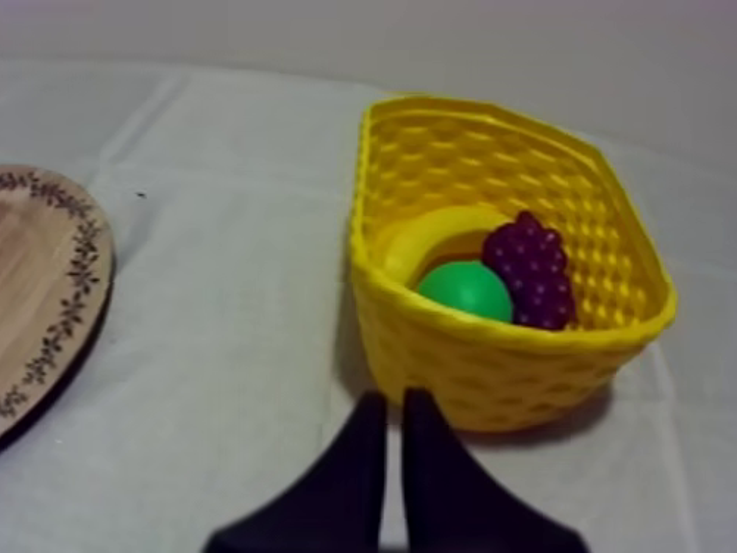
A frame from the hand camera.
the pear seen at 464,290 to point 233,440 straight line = 154 millimetres
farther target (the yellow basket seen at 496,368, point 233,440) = point 233,440
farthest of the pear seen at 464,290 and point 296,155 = point 296,155
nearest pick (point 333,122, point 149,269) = point 149,269
